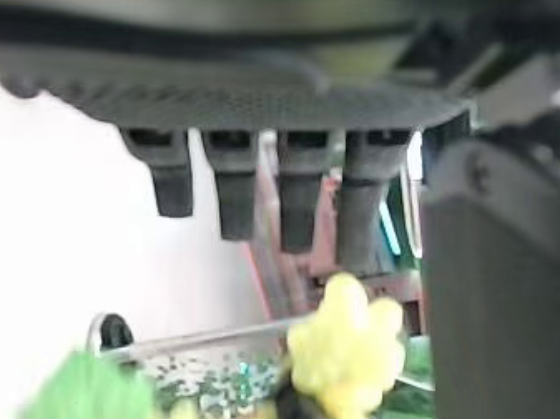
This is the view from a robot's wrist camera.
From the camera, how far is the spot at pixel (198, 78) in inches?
2.5 inches.
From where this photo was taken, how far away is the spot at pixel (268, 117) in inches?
3.0 inches.
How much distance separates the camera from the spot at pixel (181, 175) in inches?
5.3 inches.
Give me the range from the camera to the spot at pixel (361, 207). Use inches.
5.3 inches.
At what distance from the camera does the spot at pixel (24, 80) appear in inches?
2.6 inches.
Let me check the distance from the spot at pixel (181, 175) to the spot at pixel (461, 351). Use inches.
3.3 inches.
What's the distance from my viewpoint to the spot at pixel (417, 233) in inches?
3.1 inches.
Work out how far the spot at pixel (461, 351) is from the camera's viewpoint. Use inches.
2.9 inches.
